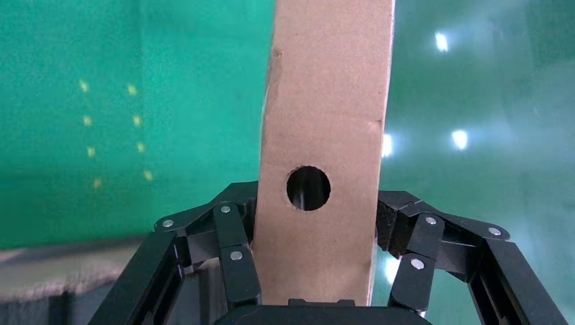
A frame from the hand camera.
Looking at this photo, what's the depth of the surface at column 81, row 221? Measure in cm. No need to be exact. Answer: 47 cm
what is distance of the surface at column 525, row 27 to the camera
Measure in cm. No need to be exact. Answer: 97 cm
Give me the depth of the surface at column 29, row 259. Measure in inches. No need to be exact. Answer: 16 in
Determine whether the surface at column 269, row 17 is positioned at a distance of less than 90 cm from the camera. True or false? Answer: true
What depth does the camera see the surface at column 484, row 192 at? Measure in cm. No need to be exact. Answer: 83 cm
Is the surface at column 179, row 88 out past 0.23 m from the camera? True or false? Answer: true
